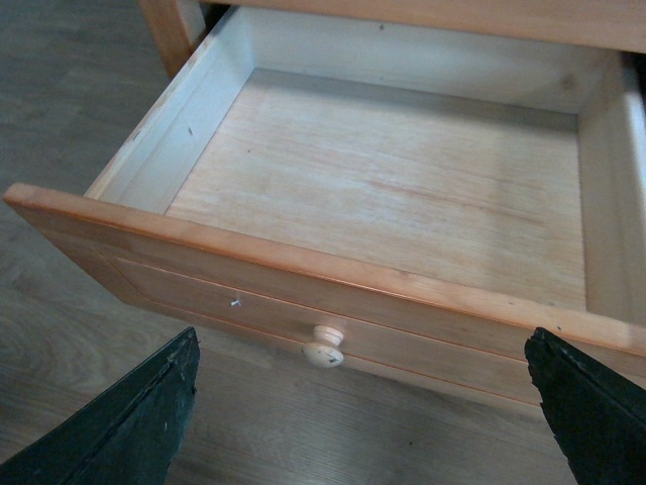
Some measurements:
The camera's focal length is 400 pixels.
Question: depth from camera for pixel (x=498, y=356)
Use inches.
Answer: 7.8 inches.

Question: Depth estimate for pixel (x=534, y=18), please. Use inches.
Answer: 10.1 inches.

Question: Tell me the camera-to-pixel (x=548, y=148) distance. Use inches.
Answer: 13.8 inches.

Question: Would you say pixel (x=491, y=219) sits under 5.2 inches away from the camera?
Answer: No.

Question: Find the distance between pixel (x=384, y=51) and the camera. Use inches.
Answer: 14.8 inches.

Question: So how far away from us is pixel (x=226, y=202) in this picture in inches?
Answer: 13.4 inches.

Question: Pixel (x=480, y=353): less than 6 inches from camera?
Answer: No.

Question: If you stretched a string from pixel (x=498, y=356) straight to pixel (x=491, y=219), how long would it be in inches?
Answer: 5.8 inches.

